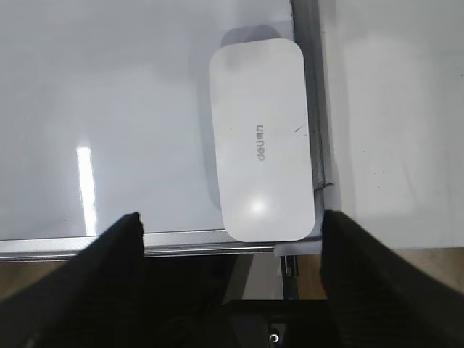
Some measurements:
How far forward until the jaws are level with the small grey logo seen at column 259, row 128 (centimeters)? 13.8 centimeters
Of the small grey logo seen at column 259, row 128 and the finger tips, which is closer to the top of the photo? The small grey logo seen at column 259, row 128
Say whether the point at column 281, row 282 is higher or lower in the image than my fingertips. Lower
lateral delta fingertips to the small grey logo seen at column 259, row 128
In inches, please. Right: 0.9 inches
